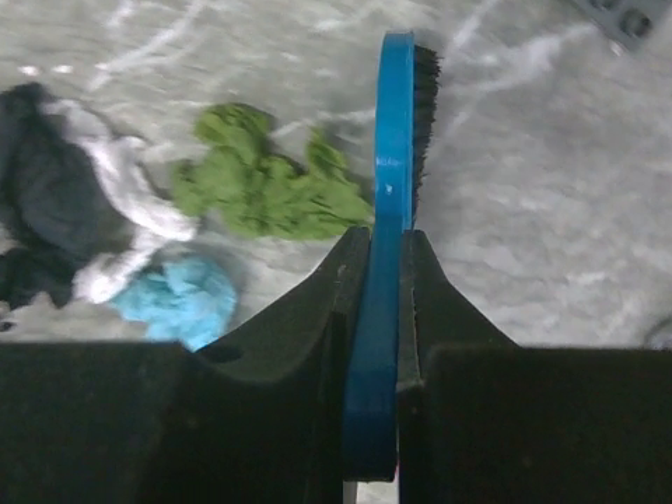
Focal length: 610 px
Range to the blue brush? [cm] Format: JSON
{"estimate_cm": 8.9}
